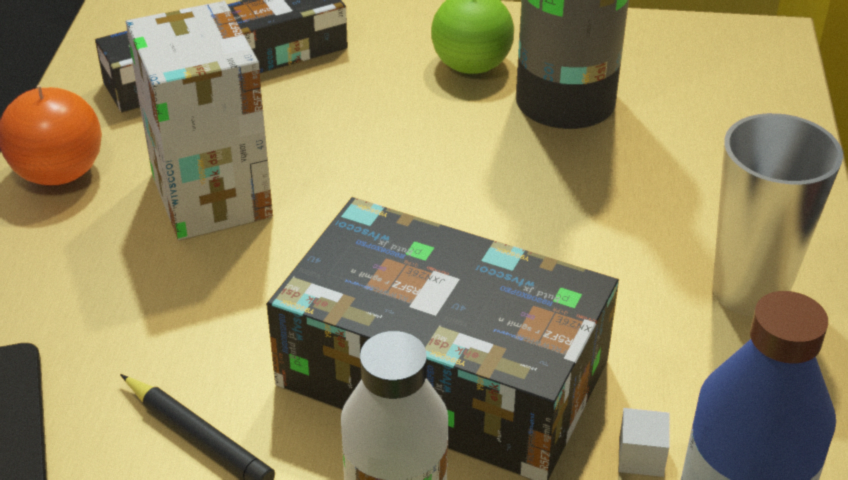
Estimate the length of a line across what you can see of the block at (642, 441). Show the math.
Real size ~ 2.7 cm
Edge pixels: (619, 439), (669, 444)
Apparent size = sqrt((669 - 619)**2 + (444 - 439)**2) = 50 px
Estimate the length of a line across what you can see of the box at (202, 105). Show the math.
Real size ~ 14.5 cm
Edge pixels: (186, 9), (224, 228)
Apparent size = sqrt((224 - 186)**2 + (228 - 9)**2) = 222 px
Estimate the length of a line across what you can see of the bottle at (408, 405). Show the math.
Real size ~ 4.7 cm
Edge pixels: (344, 405), (444, 405)
Apparent size = 444 - 344 = 100 px
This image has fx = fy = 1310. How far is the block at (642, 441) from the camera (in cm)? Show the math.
Distance = focal length * real size / apparent size = 1310 * 2.7 / 50 = 70.7 cm
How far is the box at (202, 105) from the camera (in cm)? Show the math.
Distance = focal length * real size / apparent size = 1310 * 14.5 / 222 = 85.6 cm
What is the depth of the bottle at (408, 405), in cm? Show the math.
Distance = focal length * real size / apparent size = 1310 * 4.7 / 100 = 61.6 cm
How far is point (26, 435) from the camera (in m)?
0.73
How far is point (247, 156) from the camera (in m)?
0.84
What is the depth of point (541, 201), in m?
0.90
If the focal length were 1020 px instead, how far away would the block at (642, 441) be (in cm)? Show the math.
Distance = focal length * real size / apparent size = 1020 * 2.7 / 50 = 55.1 cm
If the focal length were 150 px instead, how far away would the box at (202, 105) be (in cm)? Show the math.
Distance = focal length * real size / apparent size = 150 * 14.5 / 222 = 9.8 cm
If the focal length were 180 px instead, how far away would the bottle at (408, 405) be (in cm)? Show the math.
Distance = focal length * real size / apparent size = 180 * 4.7 / 100 = 8.5 cm
